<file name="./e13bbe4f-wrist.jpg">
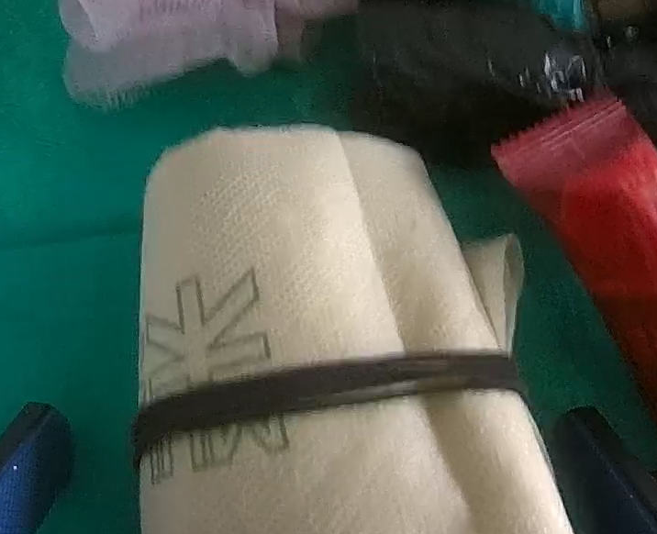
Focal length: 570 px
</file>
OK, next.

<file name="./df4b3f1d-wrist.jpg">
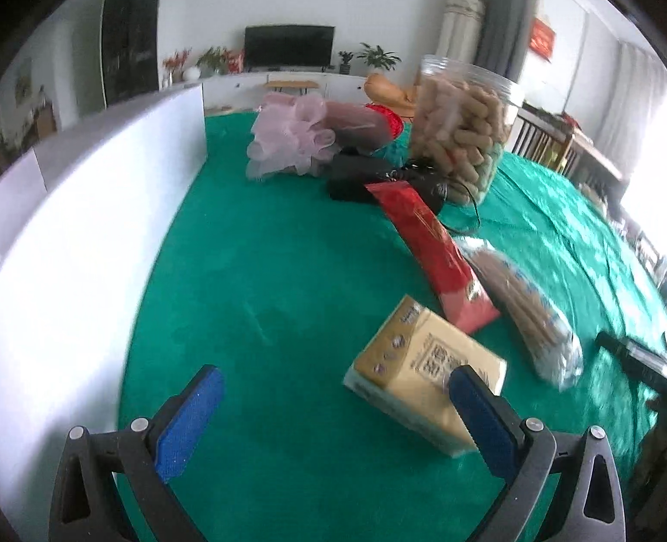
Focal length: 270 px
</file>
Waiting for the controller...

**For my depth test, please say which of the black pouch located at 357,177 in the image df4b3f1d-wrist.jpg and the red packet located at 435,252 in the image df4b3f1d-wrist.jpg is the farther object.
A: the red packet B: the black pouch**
B

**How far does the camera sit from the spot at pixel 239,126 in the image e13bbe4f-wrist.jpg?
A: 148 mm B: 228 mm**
A

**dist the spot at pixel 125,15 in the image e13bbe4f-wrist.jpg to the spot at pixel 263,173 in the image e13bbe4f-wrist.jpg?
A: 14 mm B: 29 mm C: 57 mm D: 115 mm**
C

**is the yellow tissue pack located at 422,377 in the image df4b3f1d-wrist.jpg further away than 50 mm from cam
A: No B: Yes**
B

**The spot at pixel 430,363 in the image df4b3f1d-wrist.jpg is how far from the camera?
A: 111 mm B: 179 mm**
A

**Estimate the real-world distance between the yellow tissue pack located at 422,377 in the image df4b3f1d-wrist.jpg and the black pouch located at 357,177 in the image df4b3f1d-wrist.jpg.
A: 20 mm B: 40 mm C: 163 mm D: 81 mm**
C

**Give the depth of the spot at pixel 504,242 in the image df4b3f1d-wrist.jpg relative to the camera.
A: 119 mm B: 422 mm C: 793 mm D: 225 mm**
D

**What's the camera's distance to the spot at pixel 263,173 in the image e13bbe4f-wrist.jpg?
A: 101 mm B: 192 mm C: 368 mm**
A

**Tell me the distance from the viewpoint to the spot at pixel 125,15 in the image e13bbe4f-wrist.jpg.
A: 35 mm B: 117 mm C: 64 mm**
B

